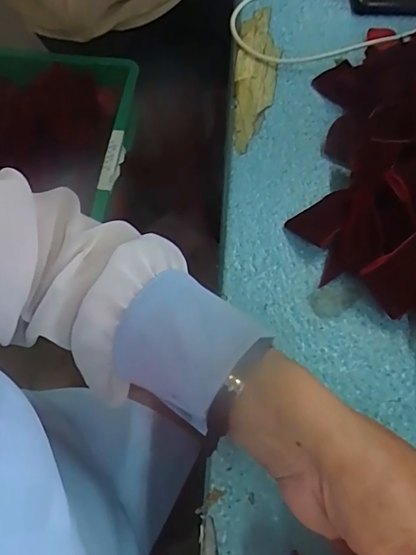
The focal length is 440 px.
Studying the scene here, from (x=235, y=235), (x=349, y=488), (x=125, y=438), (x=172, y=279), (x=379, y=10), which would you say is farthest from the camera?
(x=379, y=10)

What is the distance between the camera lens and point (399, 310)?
11.89 inches

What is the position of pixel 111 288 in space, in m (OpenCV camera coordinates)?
(-0.051, 0.006, 0.235)

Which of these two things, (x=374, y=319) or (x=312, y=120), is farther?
(x=312, y=120)

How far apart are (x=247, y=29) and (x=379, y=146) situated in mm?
203

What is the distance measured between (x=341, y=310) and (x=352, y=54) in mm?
253

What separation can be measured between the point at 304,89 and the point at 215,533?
0.366 m

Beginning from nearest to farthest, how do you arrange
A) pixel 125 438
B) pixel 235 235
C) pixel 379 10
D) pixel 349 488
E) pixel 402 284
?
pixel 349 488, pixel 402 284, pixel 235 235, pixel 125 438, pixel 379 10

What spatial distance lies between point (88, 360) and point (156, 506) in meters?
0.176

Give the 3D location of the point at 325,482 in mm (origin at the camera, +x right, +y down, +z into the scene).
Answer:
(50, 88, 191)

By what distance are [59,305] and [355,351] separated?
0.644ft

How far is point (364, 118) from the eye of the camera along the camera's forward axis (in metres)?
0.364

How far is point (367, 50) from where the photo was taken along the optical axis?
1.377 feet

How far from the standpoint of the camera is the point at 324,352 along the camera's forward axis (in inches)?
12.03

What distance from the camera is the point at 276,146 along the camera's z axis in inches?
15.12

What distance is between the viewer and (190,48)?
69.8 cm

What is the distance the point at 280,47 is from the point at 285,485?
39.5 cm

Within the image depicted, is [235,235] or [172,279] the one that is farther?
[235,235]

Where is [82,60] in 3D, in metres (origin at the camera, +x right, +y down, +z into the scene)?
(-0.191, -0.329, 0.669)

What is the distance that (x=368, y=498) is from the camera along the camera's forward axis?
180 mm

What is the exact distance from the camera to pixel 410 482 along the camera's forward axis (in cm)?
18.4

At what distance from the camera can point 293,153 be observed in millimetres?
382

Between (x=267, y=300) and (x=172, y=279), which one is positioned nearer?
(x=172, y=279)
